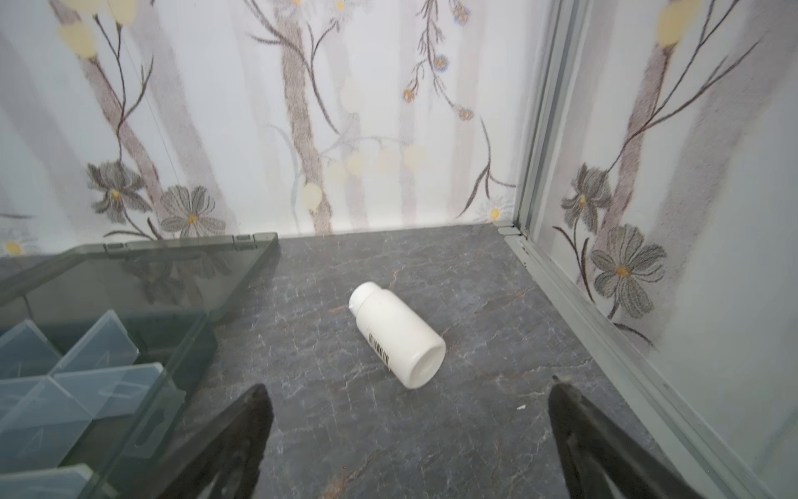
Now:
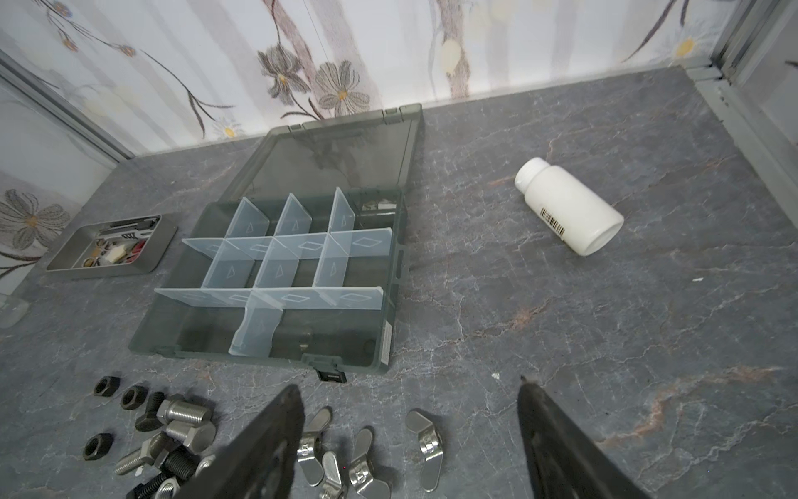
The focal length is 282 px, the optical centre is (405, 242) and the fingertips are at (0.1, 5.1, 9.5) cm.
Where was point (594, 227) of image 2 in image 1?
[414, 350]
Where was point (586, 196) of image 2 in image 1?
[408, 318]
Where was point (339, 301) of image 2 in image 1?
out of view
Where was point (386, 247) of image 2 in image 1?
[144, 395]
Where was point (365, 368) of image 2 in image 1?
out of view
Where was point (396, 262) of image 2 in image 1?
[148, 420]
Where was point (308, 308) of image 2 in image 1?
out of view
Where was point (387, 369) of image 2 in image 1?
out of view
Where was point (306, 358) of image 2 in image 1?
out of view
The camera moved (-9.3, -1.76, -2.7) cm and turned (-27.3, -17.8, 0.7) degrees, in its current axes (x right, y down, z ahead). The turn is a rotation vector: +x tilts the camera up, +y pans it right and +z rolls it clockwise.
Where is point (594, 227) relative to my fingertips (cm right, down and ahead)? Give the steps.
In image 1: (414, 350)
Lens distortion: small
Corrected for the turn = (414, 350) rotated by (27.3, 17.8, -0.7) degrees = (504, 211)
Parallax in x = 504 - 594 = -90 px
Pixels from centre = 504 - 405 = 99 px
Depth = (focal length * move right - pixels from centre * move ahead) / parallax = (282 * (-9.3) - 99 * (-2.7)) / (-90) = (-2622.6 - (-267.3)) / (-90) = -2355.3 / (-90) = 26.2 cm
Right of the camera = (x - centre x) * depth / focal length = (594 - 405) * 26.2 / 282 = 17.6 cm
Down from the camera = (y - centre y) * depth / focal length = (227 - 242) * 26.2 / 282 = -1.4 cm
Offset = (right, down, depth) - fingertips = (17.6, -1.4, 26.2) - (0.1, 5.1, 9.5) = (17.5, -6.5, 16.7) cm
Between the fingers? no
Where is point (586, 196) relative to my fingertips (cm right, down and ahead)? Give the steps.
In image 1: (408, 318)
Lens distortion: small
Corrected for the turn = (408, 318) rotated by (27.3, 17.8, -0.7) degrees = (500, 180)
Parallax in x = 500 - 586 = -86 px
Pixels from centre = 500 - 405 = 95 px
Depth = (focal length * move right - pixels from centre * move ahead) / parallax = (282 * (-9.3) - 95 * (-2.7)) / (-86) = (-2622.6 - (-256.5)) / (-86) = -2366.1 / (-86) = 27.5 cm
Right of the camera ~ 17.7 cm
Down from the camera ~ -4.1 cm
Offset = (right, down, depth) - fingertips = (17.7, -4.1, 27.5) - (0.1, 5.1, 9.5) = (17.6, -9.2, 18.0) cm
Between the fingers? no
